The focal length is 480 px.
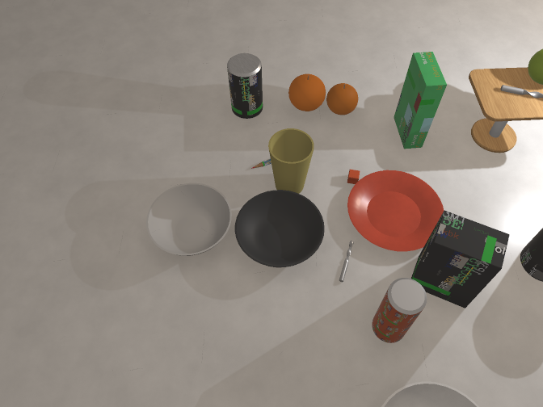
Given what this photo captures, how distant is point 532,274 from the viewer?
78.6 cm

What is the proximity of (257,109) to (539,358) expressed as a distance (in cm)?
66.9

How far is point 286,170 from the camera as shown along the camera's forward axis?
809 millimetres

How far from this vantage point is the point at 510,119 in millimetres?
828

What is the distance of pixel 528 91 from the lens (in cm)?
84.7

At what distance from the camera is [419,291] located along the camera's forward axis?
0.640m

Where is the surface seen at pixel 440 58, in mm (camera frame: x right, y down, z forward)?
(394, -337, 1097)

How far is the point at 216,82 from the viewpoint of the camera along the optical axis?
41.56 inches

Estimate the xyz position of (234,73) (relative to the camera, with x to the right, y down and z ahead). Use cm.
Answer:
(-6.9, -24.4, 89.8)

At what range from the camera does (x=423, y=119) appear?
2.888 feet

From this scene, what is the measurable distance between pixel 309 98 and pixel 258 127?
11.9 cm

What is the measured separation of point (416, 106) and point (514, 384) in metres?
0.485

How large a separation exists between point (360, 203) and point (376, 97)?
11.38 inches

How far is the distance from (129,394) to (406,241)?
0.507 metres

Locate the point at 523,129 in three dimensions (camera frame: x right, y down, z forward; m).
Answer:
(0.523, -0.154, 0.976)

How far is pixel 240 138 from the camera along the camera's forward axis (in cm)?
96.7

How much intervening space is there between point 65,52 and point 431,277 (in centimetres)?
94.1

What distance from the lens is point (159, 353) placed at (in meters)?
0.732
